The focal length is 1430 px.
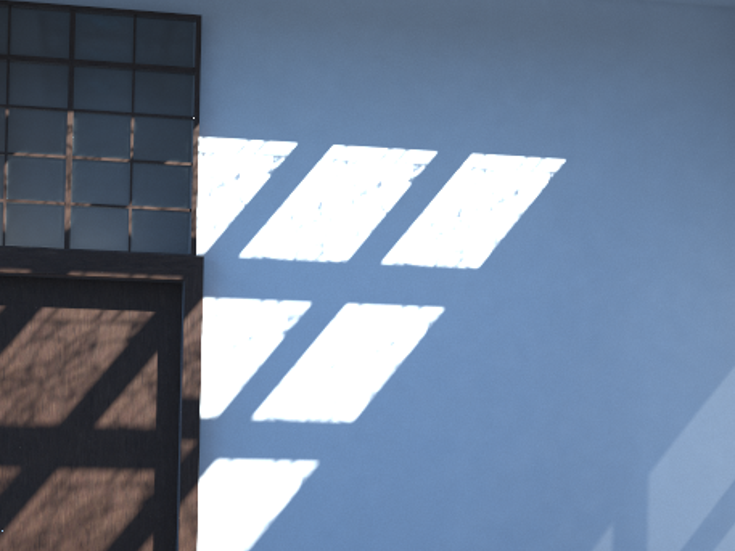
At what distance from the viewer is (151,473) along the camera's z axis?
7444 mm

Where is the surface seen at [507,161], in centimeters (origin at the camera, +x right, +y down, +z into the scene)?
(77, -62, 798)

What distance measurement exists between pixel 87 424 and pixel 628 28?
3726 millimetres

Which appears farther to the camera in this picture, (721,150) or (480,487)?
(721,150)

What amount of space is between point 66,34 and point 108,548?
2.68 meters

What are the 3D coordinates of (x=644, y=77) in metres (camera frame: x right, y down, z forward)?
(1.55, -1.10, 8.20)

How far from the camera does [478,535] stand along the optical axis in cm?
769

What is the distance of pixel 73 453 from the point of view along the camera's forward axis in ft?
24.2

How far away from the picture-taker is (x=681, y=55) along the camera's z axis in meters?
8.26

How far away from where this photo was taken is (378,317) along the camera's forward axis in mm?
7730

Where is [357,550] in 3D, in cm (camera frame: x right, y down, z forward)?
(-5, 147, 755)

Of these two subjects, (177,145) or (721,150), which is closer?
(177,145)

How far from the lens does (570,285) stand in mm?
7968

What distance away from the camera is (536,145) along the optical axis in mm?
8024

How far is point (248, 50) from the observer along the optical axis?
7.77 m

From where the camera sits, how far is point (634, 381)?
26.2ft

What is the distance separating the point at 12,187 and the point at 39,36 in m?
0.80

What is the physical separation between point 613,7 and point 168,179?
2699mm

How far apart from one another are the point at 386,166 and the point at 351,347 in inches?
39.7

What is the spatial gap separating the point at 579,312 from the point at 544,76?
4.35 feet

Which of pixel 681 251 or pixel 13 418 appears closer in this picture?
pixel 13 418
